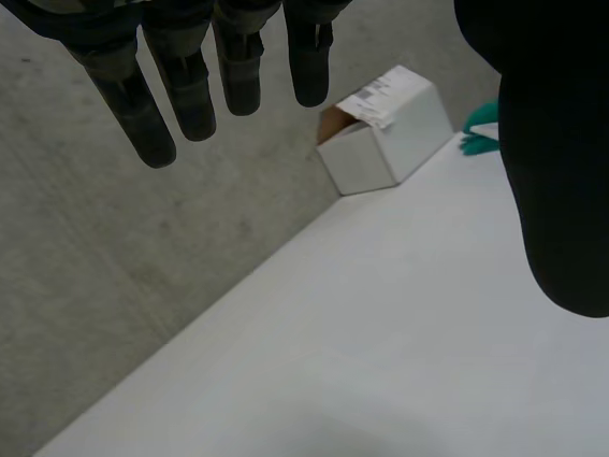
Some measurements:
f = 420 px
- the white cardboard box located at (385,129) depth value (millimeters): 720
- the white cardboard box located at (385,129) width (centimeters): 18
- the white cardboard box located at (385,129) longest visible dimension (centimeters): 25
